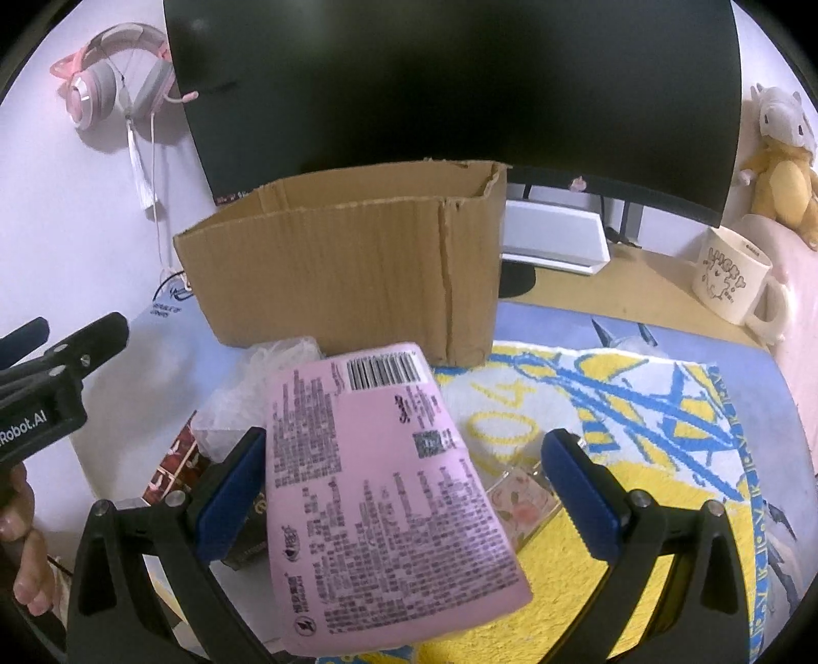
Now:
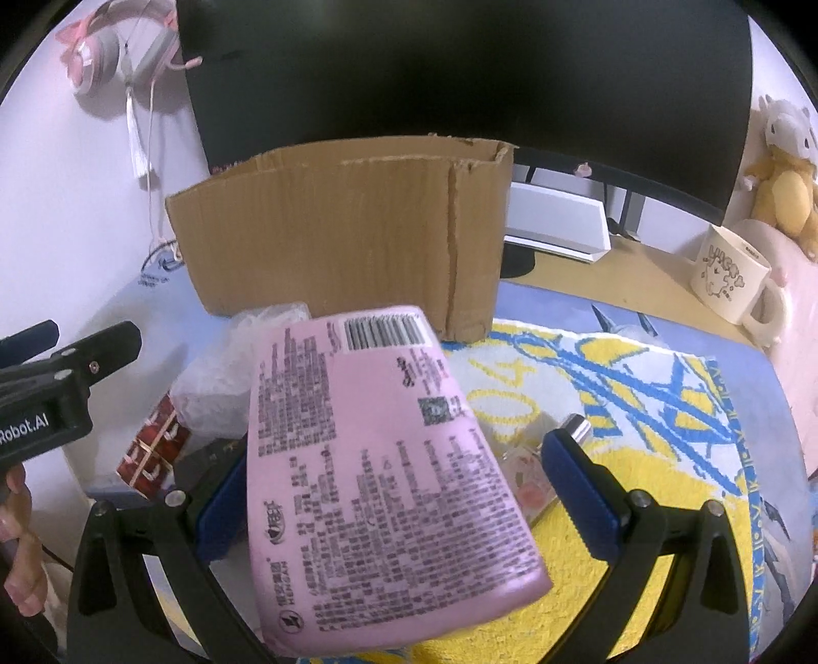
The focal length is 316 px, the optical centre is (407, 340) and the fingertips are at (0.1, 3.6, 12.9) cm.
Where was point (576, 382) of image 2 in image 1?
[575, 400]
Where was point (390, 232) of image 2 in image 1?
[387, 270]
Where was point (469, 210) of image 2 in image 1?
[460, 246]
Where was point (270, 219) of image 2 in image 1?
[274, 259]
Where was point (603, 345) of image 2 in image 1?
[602, 361]
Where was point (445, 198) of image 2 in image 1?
[436, 236]
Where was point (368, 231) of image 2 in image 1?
[367, 270]
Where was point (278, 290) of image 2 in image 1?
[286, 324]
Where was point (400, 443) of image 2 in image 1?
[396, 474]
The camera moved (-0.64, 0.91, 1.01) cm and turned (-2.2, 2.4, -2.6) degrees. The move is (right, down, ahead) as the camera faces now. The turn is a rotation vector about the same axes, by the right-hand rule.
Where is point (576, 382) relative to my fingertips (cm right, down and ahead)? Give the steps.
Same point in image 1: (575, 400)
Lens distortion: large, but it has little effect on this depth
With the camera's turn undone = (575, 400) rotated by (2.2, -2.4, 2.6) degrees = (555, 393)
Parallax in x = 555 - 576 = -21 px
Pixels from centre = 555 - 407 = 148 px
Depth = (focal length · move right - pixels from centre · move ahead) / parallax = (316 · (-0.64) - 148 · 1.01) / (-21) = (-202.24 - 149.48) / (-21) = -351.72 / (-21) = 16.7 cm
Right of the camera ≈ 10.1 cm
Down from the camera ≈ 2.5 cm
From the fingertips = (right, down, depth) - fingertips = (10.1, 2.5, 16.7) - (0.1, 3.6, 12.9) = (10.0, -1.1, 3.8) cm
Between the fingers? no
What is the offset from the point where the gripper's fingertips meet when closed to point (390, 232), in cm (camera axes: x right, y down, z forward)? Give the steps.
Same point in image 1: (387, 270)
Lens distortion: too large to triangulate
Estimated depth ≈ 14.0 cm
Right of the camera ≈ -0.8 cm
Down from the camera ≈ -5.0 cm
From the fingertips = (right, down, depth) - fingertips = (-0.8, -5.0, 14.0) - (0.1, 3.6, 12.9) = (-0.9, -8.6, 1.1) cm
Between the fingers? no
